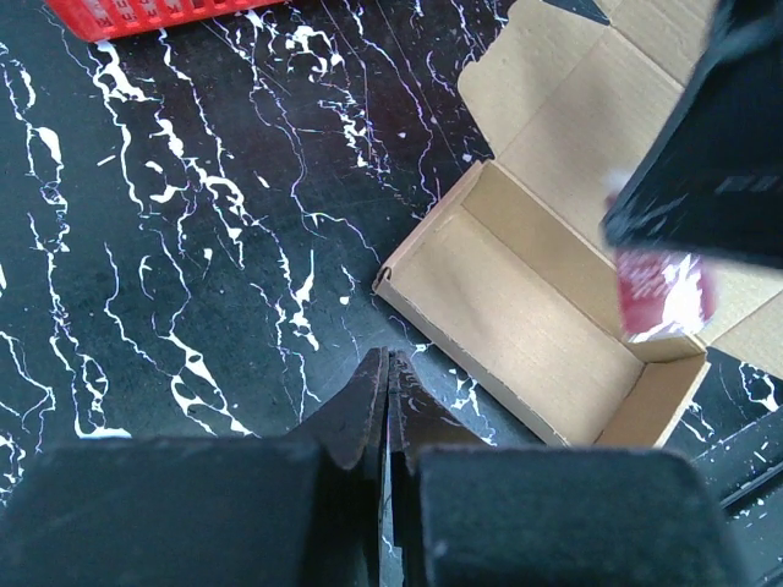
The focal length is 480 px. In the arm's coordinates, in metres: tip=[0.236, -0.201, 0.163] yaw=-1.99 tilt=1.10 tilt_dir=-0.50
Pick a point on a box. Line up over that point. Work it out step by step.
Box: at (504, 274)
Spot straight below the gripper: (350, 384)
Error right in the image ≈ 0.102 m
Error up in the image ≈ 0.076 m
Image right, in the arm's axes = (cos(yaw), sin(yaw)) = (cos(-1.99), sin(-1.99)) = (-0.407, -0.913)
Image up, in the arm's axes = (-sin(yaw), cos(yaw)) = (0.913, -0.407)
Move = error right × image right + error up × image up = 0.102 × (-0.407, -0.913) + 0.076 × (0.913, -0.407) = (0.028, -0.124) m
Target = tip + move = (0.236, -0.201) + (0.028, -0.124) = (0.264, -0.325) m
Length of the move = √(0.028² + (-0.124)²) = 0.127 m
Lined up to begin with (within 0.02 m)? 0.127 ≥ 0.02, so no
